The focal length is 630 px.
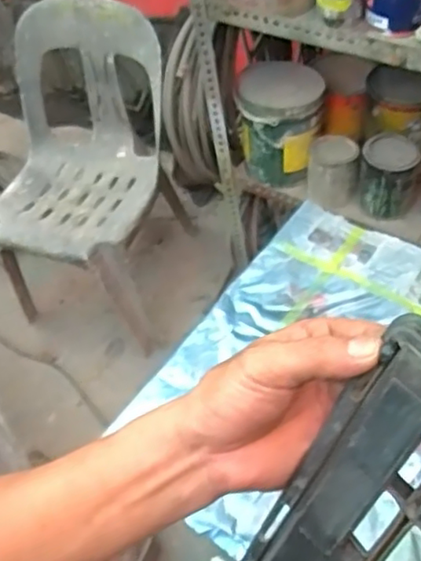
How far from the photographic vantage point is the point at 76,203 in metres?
1.59

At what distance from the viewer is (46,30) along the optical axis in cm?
144.1

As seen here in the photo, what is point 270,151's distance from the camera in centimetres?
122.7

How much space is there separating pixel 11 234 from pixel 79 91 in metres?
0.83

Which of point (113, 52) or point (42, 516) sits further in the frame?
point (113, 52)

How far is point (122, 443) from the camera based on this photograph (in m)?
0.37

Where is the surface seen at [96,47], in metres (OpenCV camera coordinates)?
(-0.262, -0.537, 1.435)

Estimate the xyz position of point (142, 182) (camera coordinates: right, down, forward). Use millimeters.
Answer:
(-163, -238, 1522)

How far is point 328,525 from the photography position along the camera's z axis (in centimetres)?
30.1

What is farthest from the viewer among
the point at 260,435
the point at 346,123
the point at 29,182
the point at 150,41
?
the point at 29,182

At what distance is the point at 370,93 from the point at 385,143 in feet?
0.33

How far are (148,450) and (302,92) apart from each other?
92.2 centimetres

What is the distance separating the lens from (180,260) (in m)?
1.82

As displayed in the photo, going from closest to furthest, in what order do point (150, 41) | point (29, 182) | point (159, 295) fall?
point (150, 41)
point (29, 182)
point (159, 295)

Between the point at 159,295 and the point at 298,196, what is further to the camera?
the point at 159,295

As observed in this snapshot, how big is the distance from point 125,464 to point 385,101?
37.23 inches

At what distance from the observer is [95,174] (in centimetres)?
159.6

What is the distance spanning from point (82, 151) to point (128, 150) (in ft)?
0.38

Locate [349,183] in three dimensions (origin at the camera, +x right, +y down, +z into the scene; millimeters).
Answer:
(271, -188, 1197)

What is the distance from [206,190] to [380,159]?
88.6 cm

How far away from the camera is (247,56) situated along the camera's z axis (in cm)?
130.7

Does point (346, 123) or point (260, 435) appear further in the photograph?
point (346, 123)

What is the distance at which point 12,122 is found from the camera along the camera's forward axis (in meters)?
2.26
